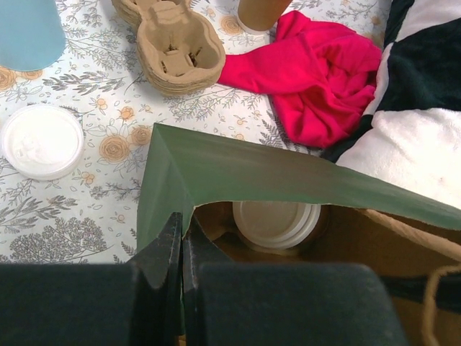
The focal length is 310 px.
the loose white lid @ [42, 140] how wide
9.3 cm
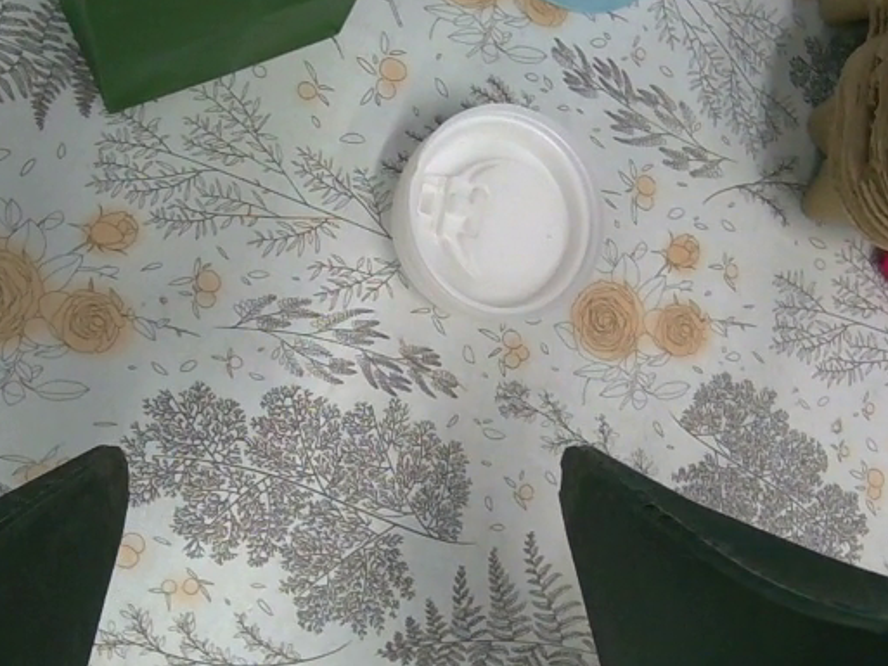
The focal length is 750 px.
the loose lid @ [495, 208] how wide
9.6 cm
